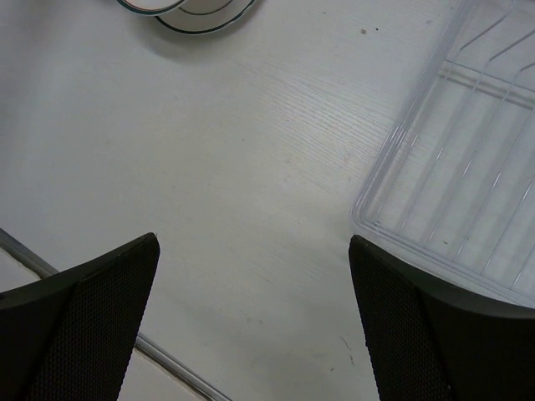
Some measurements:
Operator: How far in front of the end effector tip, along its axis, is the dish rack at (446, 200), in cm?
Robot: 15.5
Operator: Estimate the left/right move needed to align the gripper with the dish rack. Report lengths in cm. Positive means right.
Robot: 20.6
